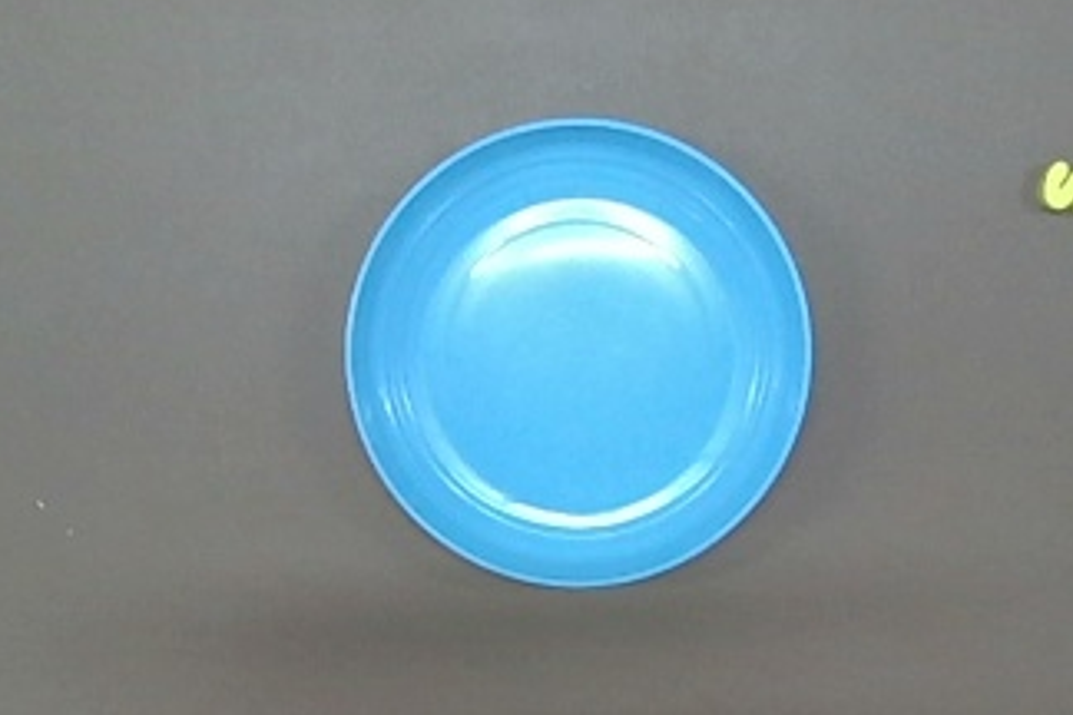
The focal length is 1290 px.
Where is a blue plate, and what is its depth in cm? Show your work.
Position in the image: (577, 342)
Edges: (579, 120), (579, 587)
Size in pixels = 587 - 120 = 467 px
True size ≈ 19.7 cm
Distance = focal length * true size / size in pixels = 1290 * 19.7 / 467 = 54.4 cm
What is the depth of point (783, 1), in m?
0.543
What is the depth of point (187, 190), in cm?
55.6
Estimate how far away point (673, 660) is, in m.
0.591
